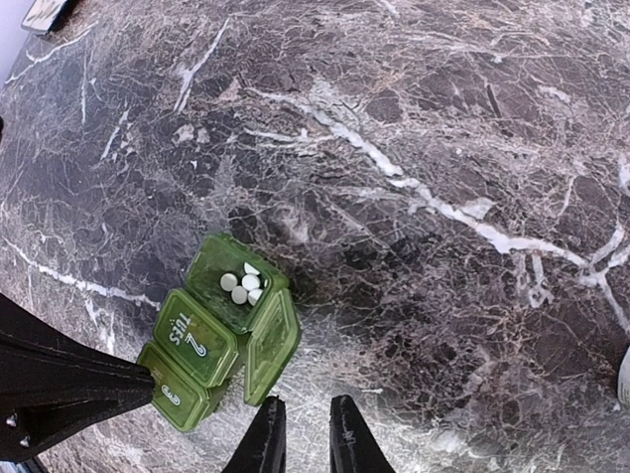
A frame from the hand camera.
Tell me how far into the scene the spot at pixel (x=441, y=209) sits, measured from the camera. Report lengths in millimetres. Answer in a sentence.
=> The range from the camera to the spot at pixel (x=441, y=209) is 129 millimetres.
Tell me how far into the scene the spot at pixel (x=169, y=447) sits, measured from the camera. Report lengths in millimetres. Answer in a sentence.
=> The range from the camera to the spot at pixel (x=169, y=447) is 156 millimetres.
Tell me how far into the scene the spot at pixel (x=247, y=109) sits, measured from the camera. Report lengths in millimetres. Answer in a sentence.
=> The range from the camera to the spot at pixel (x=247, y=109) is 165 millimetres.
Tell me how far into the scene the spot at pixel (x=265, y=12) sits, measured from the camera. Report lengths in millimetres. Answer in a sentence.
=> The range from the camera to the spot at pixel (x=265, y=12) is 173 millimetres.
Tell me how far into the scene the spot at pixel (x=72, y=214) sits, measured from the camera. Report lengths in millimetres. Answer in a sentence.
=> The range from the camera to the spot at pixel (x=72, y=214) is 208 millimetres.
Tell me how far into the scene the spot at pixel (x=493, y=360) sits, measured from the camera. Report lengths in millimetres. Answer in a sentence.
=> The range from the camera to the spot at pixel (x=493, y=360) is 115 millimetres.
